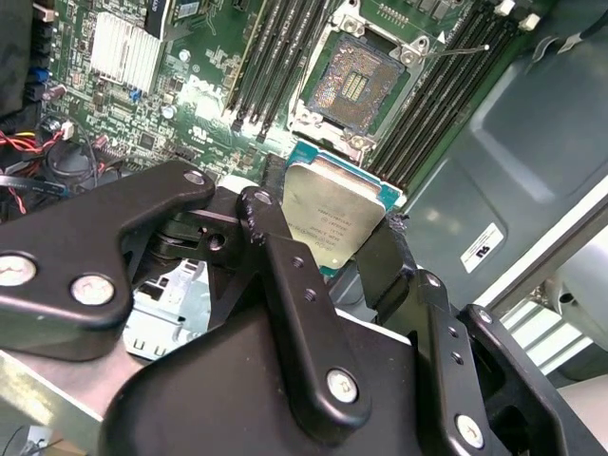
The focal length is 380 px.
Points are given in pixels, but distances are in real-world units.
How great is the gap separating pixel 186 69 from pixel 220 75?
0.084 ft

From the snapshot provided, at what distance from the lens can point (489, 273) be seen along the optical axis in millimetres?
204

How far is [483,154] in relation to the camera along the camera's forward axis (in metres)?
0.258

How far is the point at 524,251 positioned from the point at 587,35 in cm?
13.8

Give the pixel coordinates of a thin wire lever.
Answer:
(455, 51)

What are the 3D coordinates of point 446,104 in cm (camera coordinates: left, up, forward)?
(-10.8, 9.2, 28.1)

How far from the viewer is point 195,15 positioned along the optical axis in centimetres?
23.4

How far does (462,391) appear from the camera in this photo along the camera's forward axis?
0.075 m

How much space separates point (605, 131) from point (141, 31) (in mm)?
284

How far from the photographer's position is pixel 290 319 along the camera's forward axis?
7.0 centimetres

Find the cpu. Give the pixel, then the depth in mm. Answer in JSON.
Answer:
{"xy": [332, 215], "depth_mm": 146}

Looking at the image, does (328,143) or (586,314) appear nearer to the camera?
(328,143)

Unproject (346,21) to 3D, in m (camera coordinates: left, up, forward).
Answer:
(-0.029, 0.137, 0.249)

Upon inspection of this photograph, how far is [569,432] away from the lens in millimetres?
83

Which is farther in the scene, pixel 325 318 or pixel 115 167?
pixel 115 167

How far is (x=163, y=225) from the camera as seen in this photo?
0.324 feet

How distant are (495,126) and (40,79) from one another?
1.097 ft

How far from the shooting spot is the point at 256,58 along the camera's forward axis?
0.270m

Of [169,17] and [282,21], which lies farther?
[282,21]
